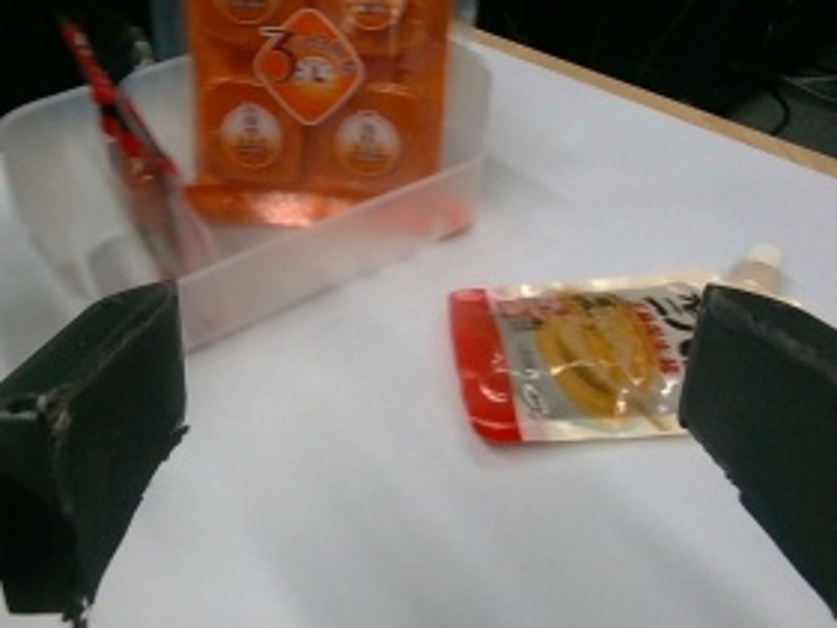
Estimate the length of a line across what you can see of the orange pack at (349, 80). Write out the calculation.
Physical size ≈ 14.2 cm
Endpoints: (195, 80), (445, 80)
Size in pixels = 445 − 195 = 250 px
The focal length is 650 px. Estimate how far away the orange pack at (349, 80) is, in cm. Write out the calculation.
Distance from the camera = focal length × physical size ÷ size in pixels = 650 × 14.2 ÷ 250 = 36.9 cm
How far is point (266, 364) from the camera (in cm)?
31.4
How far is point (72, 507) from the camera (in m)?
0.064
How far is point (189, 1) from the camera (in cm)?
35.3
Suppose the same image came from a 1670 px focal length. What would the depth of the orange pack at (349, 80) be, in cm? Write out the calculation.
Distance from the camera = focal length × physical size ÷ size in pixels = 1670 × 14.2 ÷ 250 = 94.9 cm
